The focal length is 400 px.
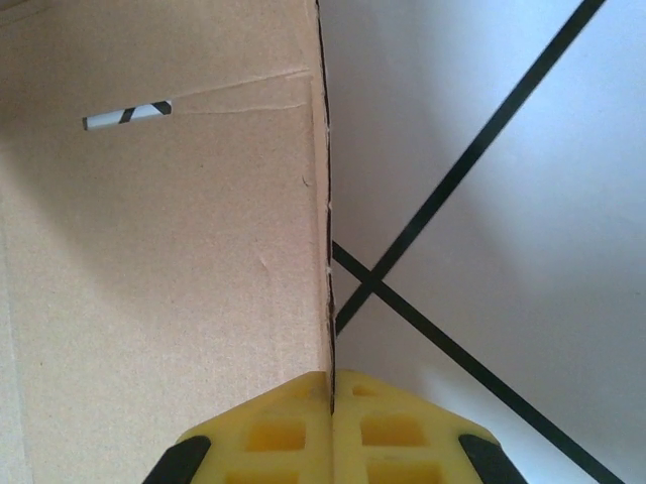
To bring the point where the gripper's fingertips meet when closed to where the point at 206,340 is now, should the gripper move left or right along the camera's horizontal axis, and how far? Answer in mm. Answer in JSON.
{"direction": "left", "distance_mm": 40}

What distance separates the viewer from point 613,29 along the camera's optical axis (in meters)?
0.085

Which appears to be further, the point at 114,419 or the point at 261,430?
the point at 114,419

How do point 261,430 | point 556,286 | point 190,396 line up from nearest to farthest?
point 261,430
point 556,286
point 190,396

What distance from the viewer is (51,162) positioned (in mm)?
152

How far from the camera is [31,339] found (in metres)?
0.164

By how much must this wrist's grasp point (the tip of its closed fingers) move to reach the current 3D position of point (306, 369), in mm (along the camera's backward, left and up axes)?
(-25, 7, -2)

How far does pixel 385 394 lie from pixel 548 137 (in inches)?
2.68

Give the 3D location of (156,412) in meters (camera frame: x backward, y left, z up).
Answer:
(-0.141, 0.059, -0.060)

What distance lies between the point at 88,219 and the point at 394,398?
5.08 inches

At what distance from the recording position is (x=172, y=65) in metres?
0.127

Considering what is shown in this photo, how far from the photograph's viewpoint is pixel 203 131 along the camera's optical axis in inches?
4.91

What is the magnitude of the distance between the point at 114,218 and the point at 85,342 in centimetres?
5.1

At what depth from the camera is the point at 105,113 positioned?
5.49 inches

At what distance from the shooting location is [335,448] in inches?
2.36

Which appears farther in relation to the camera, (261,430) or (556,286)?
(556,286)

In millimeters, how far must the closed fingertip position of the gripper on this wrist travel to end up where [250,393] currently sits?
43

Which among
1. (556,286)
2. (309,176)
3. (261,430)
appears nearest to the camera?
(261,430)

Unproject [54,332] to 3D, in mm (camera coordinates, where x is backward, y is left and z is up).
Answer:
(-158, 108, -35)

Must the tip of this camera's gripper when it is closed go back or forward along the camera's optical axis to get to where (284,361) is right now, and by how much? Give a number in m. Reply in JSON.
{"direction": "forward", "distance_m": 0.028}

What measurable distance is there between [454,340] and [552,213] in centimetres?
3.9

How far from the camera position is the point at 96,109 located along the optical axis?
0.141m

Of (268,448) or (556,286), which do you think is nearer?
(268,448)

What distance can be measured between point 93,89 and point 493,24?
0.131 meters

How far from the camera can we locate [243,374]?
0.126 m

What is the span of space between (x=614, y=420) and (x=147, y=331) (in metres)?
0.138

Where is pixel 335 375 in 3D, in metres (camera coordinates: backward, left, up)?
(-0.086, -0.003, -0.028)
